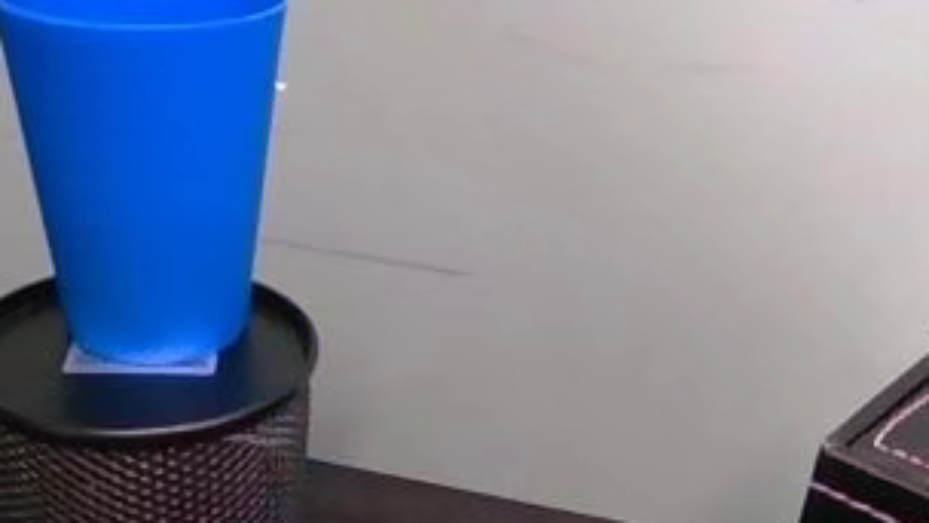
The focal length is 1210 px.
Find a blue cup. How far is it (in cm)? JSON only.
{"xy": [139, 59], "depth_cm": 23.6}
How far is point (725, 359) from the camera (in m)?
0.646
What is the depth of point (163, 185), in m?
0.254
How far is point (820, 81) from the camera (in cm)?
56.1
